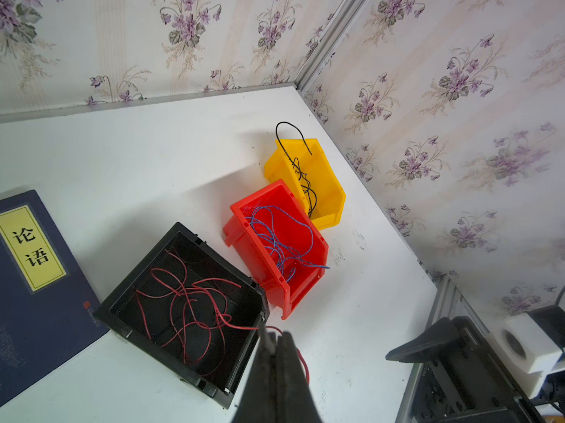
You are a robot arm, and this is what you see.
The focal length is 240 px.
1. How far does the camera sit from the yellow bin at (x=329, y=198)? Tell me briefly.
Relative to the camera, the yellow bin at (x=329, y=198) sits at a depth of 20.6 inches.
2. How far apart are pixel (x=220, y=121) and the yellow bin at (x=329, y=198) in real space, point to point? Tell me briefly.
Taking depth into account, pixel (x=220, y=121) and the yellow bin at (x=329, y=198) are 11.1 inches apart.
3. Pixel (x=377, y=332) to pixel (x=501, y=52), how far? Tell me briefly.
Going straight from pixel (x=377, y=332) to pixel (x=501, y=52) covers 24.5 inches.
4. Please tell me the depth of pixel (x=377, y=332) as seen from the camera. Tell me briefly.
Looking through the camera, pixel (x=377, y=332) is about 19.7 inches away.
